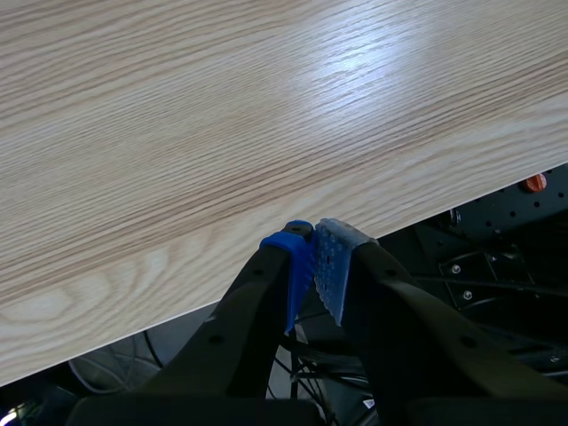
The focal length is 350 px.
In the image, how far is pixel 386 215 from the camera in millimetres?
174

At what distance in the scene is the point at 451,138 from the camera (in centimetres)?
17.8

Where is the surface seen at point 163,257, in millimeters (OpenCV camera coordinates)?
(-61, 19, 173)

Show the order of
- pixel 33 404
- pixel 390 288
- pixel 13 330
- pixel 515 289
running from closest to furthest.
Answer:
pixel 390 288
pixel 13 330
pixel 515 289
pixel 33 404

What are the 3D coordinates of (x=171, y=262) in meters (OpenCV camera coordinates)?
(-0.057, 0.021, 0.173)

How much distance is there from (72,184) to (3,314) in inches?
2.84

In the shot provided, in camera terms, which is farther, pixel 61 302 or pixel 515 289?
pixel 515 289

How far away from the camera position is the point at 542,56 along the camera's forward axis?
0.181 metres

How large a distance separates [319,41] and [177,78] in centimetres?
7.8

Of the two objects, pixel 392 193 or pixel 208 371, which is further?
pixel 392 193

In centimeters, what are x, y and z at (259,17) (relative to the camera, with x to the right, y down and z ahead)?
(-1.5, -11.0, 18.7)

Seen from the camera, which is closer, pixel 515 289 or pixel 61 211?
pixel 61 211

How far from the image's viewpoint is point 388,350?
8.3 cm

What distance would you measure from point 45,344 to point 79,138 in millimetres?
105

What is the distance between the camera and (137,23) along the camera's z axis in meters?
0.188

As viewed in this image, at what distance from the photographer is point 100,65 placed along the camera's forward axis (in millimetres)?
186

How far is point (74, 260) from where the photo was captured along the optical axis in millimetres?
173

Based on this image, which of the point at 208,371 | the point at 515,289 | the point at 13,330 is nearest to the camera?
the point at 208,371

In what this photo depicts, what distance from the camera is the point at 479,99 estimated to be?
0.179m

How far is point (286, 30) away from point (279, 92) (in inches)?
1.40

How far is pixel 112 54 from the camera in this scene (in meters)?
0.187

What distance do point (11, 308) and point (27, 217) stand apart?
0.046 metres

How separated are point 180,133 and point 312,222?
8.2 cm
